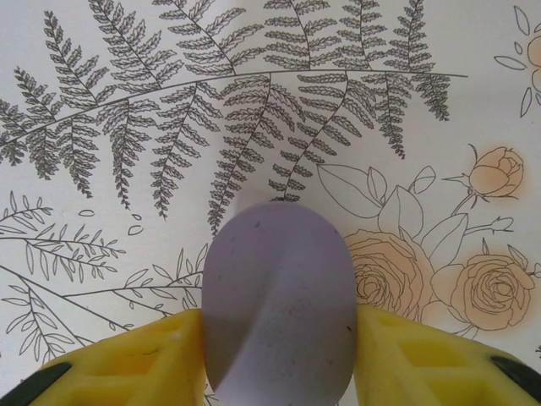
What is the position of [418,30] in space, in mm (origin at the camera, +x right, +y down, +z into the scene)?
(49, -58, 110)

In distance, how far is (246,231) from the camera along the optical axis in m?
0.084

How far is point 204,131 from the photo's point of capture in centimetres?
10.9

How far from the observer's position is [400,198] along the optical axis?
110mm

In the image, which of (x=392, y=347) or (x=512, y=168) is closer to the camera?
(x=392, y=347)

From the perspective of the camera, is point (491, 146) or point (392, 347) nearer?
point (392, 347)

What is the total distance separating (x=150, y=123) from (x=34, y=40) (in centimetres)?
4.7

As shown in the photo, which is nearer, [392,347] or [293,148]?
[392,347]

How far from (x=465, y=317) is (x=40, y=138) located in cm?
15.4

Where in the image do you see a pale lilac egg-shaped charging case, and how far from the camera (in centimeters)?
(279, 287), 8.2 centimeters

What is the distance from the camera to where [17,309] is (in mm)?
108

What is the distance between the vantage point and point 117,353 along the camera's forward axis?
0.217ft

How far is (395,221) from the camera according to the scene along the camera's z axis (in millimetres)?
110

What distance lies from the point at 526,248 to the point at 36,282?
0.165 metres

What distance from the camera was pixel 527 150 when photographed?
0.363 feet

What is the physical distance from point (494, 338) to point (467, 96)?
83 mm

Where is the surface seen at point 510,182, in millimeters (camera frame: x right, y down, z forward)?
(81, -7, 111)

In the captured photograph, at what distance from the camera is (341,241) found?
8.5cm
